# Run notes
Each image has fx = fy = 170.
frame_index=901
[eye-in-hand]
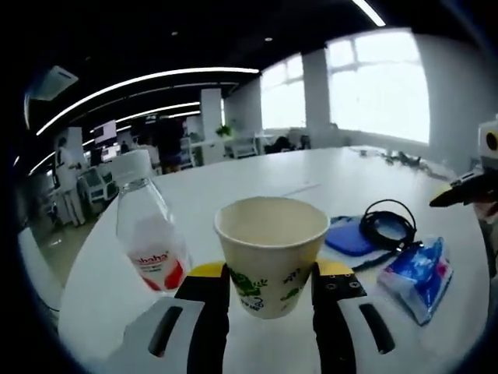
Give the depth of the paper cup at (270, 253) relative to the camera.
2.8 inches
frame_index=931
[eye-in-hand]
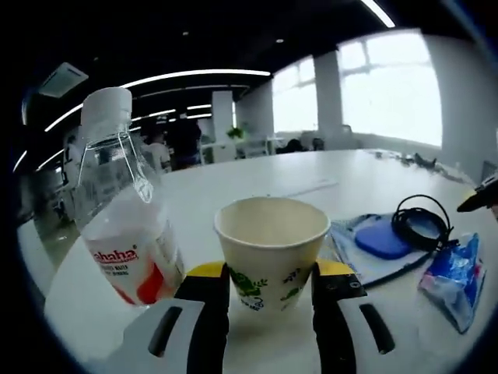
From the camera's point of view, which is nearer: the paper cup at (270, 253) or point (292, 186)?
The paper cup at (270, 253)
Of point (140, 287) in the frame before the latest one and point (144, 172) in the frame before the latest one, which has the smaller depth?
Point (144, 172) in the frame before the latest one
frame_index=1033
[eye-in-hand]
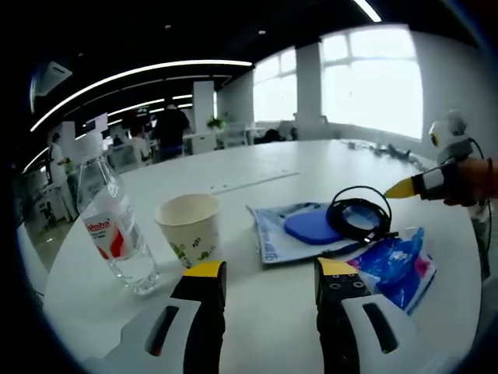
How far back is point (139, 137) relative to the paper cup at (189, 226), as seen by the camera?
67.5 inches
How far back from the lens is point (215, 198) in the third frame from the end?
17.4 inches
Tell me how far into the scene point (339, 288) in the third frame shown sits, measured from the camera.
2.7 inches
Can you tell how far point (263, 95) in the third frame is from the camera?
147.0 inches
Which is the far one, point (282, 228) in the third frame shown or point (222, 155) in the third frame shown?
Point (222, 155) in the third frame shown
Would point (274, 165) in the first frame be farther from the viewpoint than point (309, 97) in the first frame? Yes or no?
No
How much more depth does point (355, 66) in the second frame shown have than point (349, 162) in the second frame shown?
43.1 inches
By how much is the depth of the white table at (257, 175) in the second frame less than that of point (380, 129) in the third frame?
49.1 inches
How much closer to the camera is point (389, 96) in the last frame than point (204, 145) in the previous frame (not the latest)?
51.0 inches
